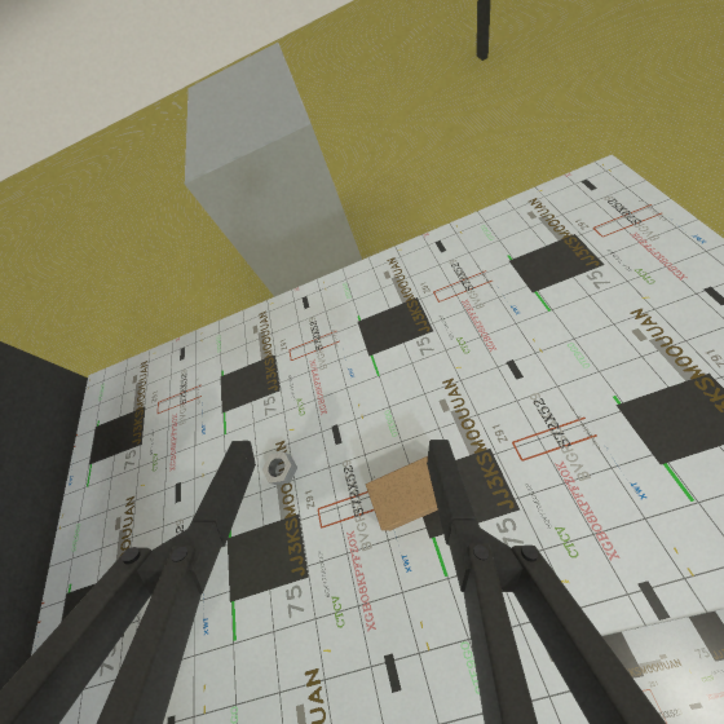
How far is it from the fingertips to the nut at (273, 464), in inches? 7.2
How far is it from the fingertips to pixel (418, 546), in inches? 6.0
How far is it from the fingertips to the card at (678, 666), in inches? 9.4
